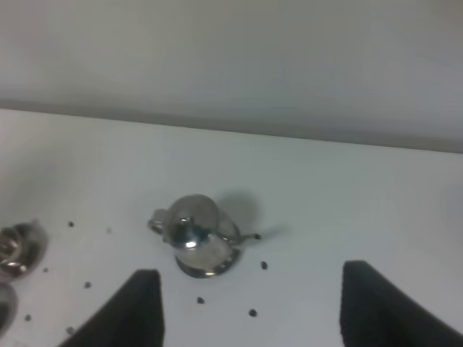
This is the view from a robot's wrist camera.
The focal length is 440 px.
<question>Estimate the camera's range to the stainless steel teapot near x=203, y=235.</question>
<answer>Maybe 507 mm.</answer>
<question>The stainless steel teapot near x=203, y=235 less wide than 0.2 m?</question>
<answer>yes</answer>
